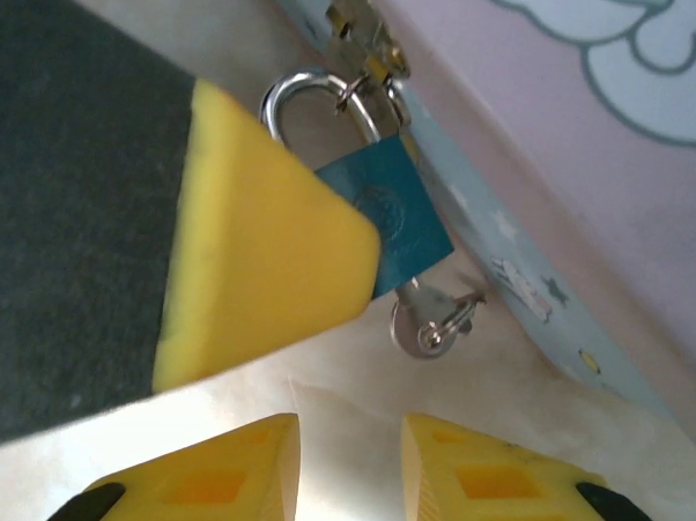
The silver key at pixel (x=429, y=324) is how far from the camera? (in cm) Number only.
11.8
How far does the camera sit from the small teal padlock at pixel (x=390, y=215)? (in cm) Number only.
8.2
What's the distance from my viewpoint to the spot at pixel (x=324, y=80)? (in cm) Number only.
12.7
